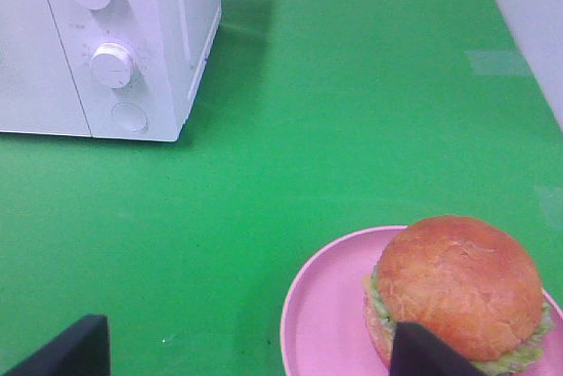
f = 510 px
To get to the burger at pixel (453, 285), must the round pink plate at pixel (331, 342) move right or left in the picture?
Right
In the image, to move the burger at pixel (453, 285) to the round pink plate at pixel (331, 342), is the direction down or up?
Down
